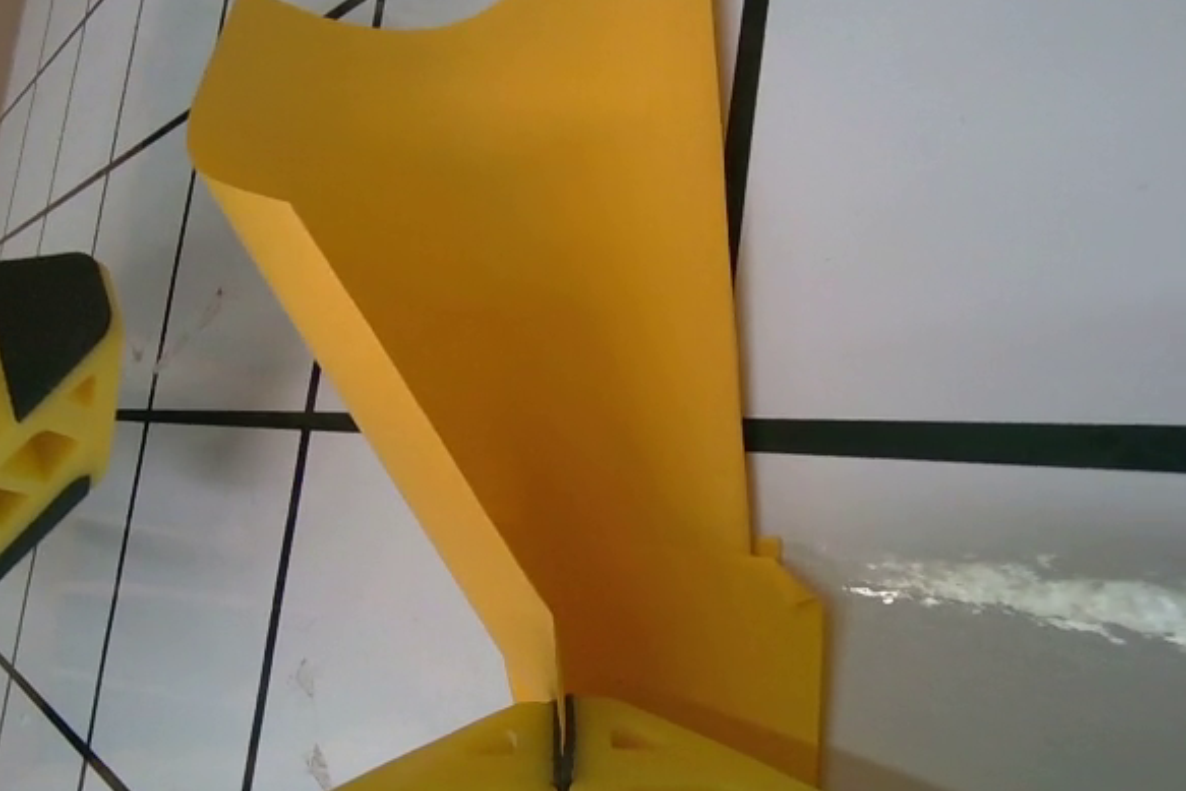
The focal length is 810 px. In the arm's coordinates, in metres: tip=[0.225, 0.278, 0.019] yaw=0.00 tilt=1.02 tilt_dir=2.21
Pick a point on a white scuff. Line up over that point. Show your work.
White scuff: pixel (1107, 609)
Spot straight below the gripper: (626, 741)
Gap right in the picture ≈ 0.054 m
Gap up in the picture ≈ 0.012 m
Picture right, in the arm's axes = (cos(yaw), sin(yaw)) = (cos(0.00), sin(0.00)) = (1.000, 0.000)
Picture up, in the arm's axes = (-sin(yaw), cos(yaw)) = (0.000, 1.000)
Move = gap right × picture right + gap up × picture up = 0.054 × (1.000, 0.000) + 0.012 × (0.000, 1.000) = (0.054, 0.012) m
Goal = tip + move = (0.225, 0.278) + (0.054, 0.012) = (0.279, 0.290) m
Distance to move = √(0.054² + 0.012²) = 0.055 m
Lined up before the move (within 0.02 m)? 0.055 ≥ 0.02, so no
